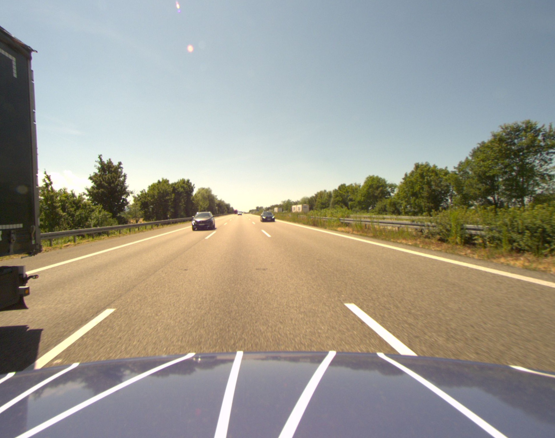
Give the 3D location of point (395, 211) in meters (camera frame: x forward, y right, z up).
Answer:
(57.69, 22.36, 1.55)

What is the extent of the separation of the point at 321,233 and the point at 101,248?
13.1 m

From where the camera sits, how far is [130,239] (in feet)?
54.7

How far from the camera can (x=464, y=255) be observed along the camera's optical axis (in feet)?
32.5

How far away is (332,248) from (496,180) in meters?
33.7

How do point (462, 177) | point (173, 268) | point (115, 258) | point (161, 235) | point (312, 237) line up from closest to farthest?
point (173, 268) < point (115, 258) < point (312, 237) < point (161, 235) < point (462, 177)

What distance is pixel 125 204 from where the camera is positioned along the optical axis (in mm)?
30448

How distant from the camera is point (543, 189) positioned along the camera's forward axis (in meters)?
35.4

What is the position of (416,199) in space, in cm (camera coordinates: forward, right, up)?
(5070, 2310, 338)

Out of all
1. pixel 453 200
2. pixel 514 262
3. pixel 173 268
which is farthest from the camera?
pixel 453 200

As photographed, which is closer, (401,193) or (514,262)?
(514,262)

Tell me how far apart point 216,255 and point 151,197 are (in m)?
37.1

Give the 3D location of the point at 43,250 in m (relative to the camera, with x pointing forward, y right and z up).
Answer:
(3.66, -3.54, -0.48)

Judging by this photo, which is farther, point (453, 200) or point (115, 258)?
point (453, 200)

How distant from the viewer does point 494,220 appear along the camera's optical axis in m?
9.65

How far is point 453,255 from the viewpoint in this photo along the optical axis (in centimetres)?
975

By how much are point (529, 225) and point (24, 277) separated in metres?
12.1

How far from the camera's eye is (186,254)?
1035cm

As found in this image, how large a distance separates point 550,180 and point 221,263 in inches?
1613

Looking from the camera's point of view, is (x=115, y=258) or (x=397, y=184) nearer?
(x=115, y=258)

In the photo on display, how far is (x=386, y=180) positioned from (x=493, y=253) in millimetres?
63165

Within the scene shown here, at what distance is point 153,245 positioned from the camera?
1363 centimetres

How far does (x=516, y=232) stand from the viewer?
9124mm
